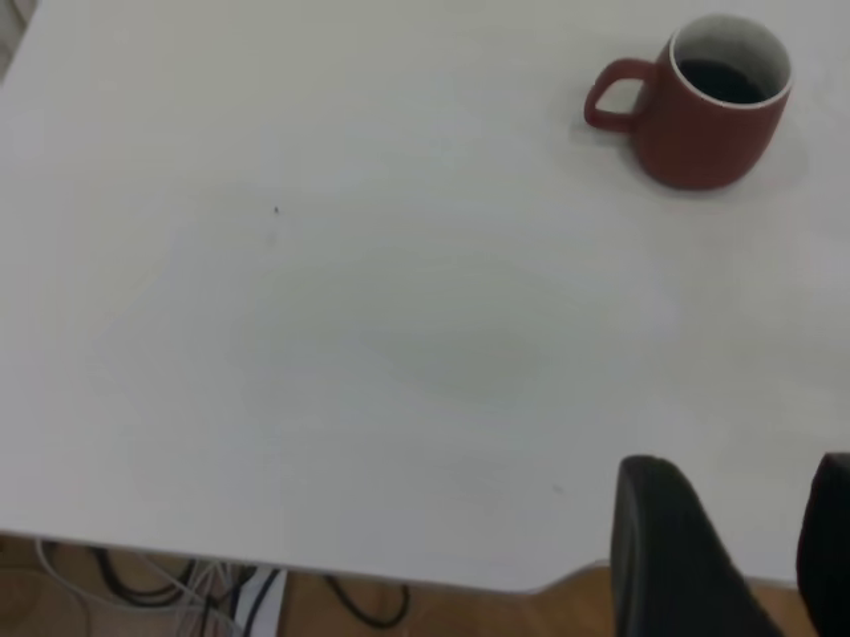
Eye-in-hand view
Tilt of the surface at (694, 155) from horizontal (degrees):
90°
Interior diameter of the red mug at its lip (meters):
0.074 metres
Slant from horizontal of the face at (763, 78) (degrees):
69°
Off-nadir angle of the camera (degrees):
27°
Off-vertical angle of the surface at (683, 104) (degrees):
3°
